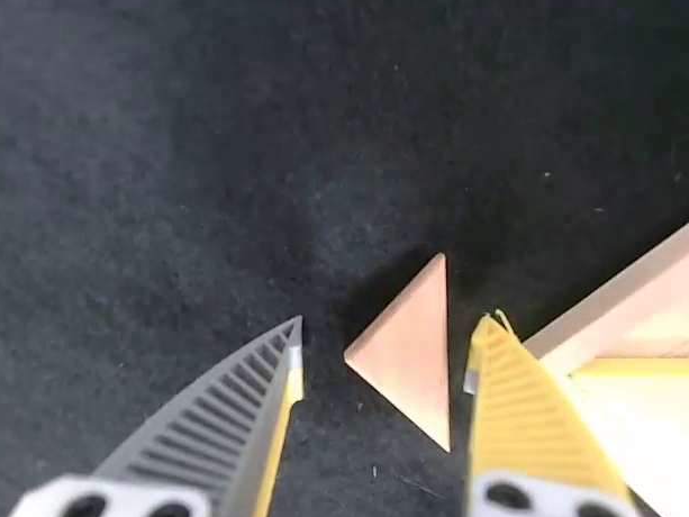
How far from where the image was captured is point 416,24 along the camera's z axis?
113 mm

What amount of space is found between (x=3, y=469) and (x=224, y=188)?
0.425ft

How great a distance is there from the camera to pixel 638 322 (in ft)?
0.447

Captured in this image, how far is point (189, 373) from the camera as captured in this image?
15.4 cm

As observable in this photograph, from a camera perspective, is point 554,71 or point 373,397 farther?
point 373,397

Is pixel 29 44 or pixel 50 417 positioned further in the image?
pixel 50 417

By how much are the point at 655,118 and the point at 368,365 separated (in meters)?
0.095

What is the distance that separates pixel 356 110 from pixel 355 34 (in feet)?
0.054

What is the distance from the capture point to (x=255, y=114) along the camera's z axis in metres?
0.124

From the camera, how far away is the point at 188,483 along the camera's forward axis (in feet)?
0.261

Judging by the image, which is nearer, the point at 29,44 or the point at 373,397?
the point at 29,44

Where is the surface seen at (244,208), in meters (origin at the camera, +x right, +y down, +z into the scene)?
(-0.026, -0.013, 0.133)

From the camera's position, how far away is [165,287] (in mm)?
144

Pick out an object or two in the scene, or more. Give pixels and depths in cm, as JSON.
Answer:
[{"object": "cloth", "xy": [157, 159], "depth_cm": 13.0}, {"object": "small peach triangle", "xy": [409, 350], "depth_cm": 14.2}, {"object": "tray", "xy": [617, 299], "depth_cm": 13.6}]

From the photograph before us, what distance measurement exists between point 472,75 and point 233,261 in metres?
0.077

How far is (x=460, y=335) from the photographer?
0.486ft

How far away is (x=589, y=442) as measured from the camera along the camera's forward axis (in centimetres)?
8.7

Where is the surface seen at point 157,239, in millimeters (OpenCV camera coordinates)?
(-51, -5, 139)
